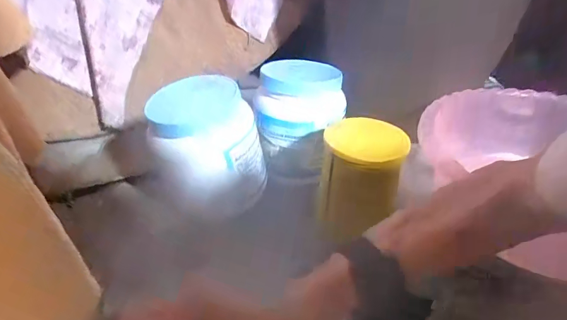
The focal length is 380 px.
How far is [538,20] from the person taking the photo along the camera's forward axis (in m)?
0.619

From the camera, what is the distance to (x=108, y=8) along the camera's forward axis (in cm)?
62.9

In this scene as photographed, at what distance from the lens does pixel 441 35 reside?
62.9 centimetres

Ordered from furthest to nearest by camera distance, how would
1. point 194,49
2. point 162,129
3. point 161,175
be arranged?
point 194,49 > point 161,175 > point 162,129

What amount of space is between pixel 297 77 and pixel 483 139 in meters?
0.336

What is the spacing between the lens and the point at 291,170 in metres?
0.573

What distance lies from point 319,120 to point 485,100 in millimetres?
272

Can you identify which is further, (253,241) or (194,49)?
(194,49)

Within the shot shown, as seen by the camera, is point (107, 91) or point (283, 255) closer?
point (283, 255)

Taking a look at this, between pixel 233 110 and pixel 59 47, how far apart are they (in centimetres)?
35.3

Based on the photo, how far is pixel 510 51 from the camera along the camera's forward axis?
672 millimetres

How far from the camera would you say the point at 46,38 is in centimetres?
61.9

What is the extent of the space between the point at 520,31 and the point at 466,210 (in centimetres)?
50.6

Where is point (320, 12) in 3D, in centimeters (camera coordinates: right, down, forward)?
(5.5, -22.0, 56.7)

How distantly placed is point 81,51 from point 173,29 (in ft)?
0.533

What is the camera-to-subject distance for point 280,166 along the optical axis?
0.570m

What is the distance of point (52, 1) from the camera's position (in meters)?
0.601

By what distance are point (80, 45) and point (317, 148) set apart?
0.437 m

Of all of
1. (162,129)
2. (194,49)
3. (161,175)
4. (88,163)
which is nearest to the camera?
(162,129)

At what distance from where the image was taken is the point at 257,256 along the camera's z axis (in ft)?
1.925

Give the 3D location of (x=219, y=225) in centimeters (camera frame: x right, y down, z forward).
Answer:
(-9.7, 9.9, 57.4)

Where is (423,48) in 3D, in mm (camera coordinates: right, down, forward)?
(241, -191, 652)

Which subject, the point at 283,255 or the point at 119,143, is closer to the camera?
the point at 283,255
